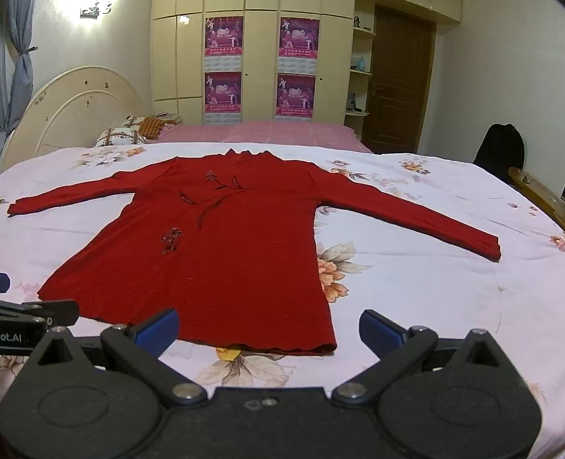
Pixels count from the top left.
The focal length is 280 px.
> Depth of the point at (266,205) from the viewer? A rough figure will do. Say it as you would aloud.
Forty-eight centimetres.
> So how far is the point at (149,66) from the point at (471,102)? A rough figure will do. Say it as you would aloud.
Three hundred forty-four centimetres.
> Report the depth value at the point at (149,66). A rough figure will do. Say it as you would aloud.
Two hundred thirty-five centimetres.
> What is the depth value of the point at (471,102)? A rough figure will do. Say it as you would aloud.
Two hundred twenty-four centimetres.
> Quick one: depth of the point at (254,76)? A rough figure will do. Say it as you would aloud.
Two hundred fifty-five centimetres.
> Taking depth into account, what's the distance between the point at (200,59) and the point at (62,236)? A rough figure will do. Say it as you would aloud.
Two hundred seventy-six centimetres.
